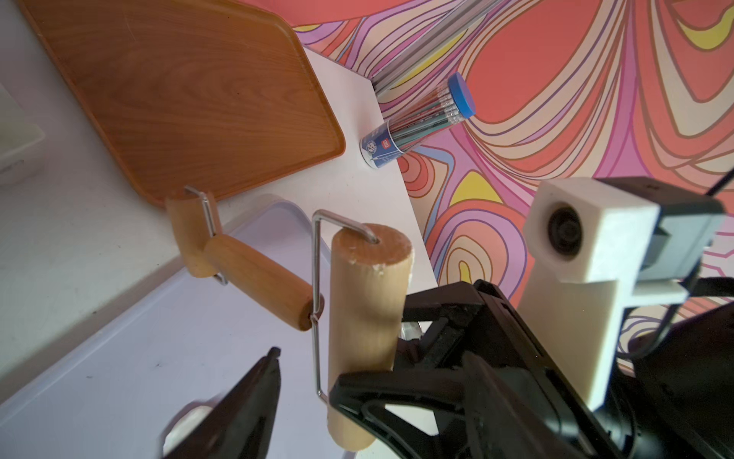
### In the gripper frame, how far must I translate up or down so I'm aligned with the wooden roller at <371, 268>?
1.2 inches up

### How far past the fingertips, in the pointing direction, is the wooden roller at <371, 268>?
approximately 0.7 inches

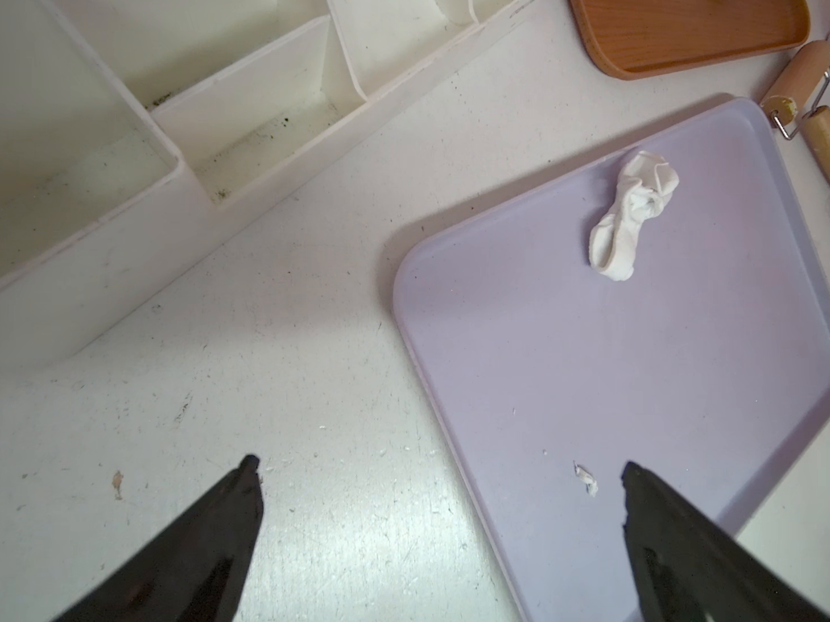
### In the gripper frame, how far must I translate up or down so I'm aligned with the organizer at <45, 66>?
3.5 inches up

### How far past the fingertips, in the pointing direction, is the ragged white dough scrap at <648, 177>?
approximately 8.1 inches

